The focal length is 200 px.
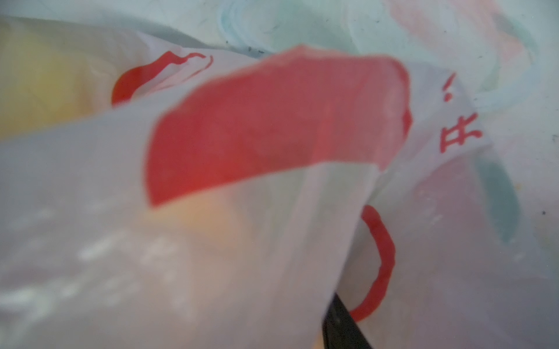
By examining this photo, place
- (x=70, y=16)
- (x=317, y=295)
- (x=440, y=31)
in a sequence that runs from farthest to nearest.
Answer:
(x=440, y=31)
(x=70, y=16)
(x=317, y=295)

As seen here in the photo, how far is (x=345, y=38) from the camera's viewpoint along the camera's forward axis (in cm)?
16.1

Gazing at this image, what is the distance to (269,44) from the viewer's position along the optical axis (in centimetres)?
15.6

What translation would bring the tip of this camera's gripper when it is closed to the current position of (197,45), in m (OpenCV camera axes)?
(-0.066, -0.150, 0.057)

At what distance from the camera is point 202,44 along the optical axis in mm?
152

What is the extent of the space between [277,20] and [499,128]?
0.677 feet

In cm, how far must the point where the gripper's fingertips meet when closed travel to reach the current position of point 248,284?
1.7

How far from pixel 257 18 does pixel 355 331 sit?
0.645 ft

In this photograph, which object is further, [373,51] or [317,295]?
[373,51]

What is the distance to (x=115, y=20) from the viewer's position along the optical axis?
0.148 metres

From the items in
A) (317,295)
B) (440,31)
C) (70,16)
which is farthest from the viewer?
(440,31)

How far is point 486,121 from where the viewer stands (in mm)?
169

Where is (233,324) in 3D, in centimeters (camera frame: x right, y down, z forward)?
(-1.8, 4.7, 7.0)

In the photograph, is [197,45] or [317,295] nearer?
[317,295]

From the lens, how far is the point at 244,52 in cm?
15.4

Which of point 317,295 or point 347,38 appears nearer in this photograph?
point 317,295

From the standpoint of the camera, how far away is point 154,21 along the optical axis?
0.492ft

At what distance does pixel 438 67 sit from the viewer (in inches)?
6.54

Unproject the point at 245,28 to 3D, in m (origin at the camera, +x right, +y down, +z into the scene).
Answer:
(-0.030, -0.114, 0.155)

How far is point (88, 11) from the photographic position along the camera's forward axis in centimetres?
14.7

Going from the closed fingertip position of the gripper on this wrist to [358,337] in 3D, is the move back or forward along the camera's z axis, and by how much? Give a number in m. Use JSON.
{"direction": "back", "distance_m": 0.031}

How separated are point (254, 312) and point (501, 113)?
0.801 ft

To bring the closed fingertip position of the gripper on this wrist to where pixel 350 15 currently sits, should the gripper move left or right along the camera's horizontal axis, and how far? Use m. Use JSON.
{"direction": "right", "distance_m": 0.055}

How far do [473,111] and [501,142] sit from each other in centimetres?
3.5

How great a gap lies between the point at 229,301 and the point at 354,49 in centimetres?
18.8

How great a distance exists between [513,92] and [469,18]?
2.80 inches

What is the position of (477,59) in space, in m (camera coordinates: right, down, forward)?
(0.166, -0.100, 0.169)
